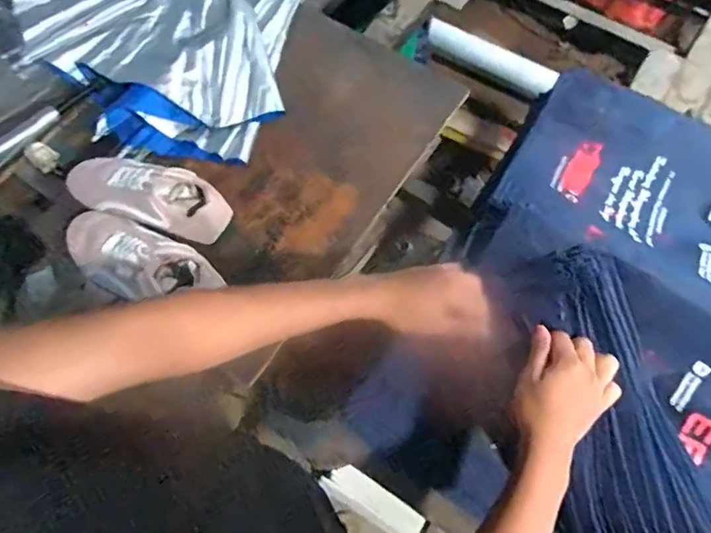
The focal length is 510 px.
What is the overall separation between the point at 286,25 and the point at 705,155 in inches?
27.06

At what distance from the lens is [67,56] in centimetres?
80.8

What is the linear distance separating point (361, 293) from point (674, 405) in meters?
0.38

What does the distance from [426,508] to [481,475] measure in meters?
0.08

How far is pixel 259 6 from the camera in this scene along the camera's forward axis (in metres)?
0.87

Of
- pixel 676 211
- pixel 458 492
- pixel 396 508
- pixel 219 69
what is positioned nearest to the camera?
pixel 458 492

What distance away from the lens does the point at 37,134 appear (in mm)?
773

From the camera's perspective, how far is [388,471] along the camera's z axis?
2.113 ft

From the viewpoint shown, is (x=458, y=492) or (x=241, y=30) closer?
(x=458, y=492)

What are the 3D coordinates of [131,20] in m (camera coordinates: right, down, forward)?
(-0.371, -0.408, 0.842)

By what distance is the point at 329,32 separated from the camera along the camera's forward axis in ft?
3.00

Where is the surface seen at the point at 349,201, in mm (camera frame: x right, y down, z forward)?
(-10, -101, 800)

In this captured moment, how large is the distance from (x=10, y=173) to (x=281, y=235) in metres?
0.45

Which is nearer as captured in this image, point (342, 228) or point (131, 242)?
point (131, 242)

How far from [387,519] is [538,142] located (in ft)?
3.29

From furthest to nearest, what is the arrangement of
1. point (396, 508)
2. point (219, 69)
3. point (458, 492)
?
point (396, 508) > point (219, 69) > point (458, 492)

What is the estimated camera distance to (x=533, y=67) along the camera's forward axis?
6.595ft

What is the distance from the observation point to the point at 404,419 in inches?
25.71

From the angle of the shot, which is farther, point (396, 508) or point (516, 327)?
point (396, 508)

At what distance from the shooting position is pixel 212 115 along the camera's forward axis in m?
0.79

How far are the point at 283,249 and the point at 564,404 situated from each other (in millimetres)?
421

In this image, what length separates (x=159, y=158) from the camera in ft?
2.55

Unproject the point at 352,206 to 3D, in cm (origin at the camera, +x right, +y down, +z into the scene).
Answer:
(-0.5, -9.3, 79.1)
